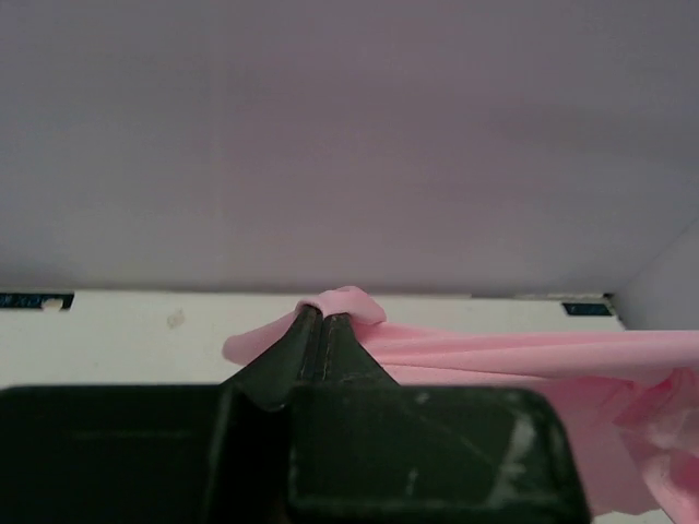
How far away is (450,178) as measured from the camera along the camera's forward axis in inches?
23.65

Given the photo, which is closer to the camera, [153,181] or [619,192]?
[153,181]

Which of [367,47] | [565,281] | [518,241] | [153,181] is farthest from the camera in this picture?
[565,281]

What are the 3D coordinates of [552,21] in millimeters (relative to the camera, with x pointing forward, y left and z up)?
(454, -226, 262)

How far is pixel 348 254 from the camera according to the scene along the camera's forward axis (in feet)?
2.26

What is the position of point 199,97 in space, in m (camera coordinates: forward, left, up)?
(0.463, 0.154, 0.183)

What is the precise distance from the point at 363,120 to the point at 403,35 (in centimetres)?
10.4

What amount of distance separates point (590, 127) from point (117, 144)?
598 mm

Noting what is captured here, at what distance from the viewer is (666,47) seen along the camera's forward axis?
0.49 meters

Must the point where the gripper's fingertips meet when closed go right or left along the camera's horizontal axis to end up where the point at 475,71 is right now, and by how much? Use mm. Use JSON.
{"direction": "right", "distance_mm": 159}

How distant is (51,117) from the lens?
45.5 centimetres

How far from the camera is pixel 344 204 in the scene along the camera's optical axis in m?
0.61

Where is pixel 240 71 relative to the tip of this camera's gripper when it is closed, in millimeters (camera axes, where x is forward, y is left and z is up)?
(299, 100, 222)

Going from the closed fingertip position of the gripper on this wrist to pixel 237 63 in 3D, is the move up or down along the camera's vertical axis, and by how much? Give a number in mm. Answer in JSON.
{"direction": "up", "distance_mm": 227}

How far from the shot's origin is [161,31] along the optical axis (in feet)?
1.34

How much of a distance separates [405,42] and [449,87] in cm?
8.0

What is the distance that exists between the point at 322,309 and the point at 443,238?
0.58m

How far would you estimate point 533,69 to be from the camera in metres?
0.49

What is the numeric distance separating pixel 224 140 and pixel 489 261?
19.34 inches

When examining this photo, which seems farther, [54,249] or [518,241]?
[518,241]

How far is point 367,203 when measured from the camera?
0.61m

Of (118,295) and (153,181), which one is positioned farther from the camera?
(118,295)

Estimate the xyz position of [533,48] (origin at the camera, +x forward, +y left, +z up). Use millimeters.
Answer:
(474, -215, 243)

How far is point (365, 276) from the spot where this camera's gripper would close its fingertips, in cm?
58.9

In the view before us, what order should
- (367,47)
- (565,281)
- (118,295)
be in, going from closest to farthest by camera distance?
(367,47)
(118,295)
(565,281)

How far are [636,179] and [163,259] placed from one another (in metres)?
0.73

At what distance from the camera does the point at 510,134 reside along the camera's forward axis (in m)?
0.56
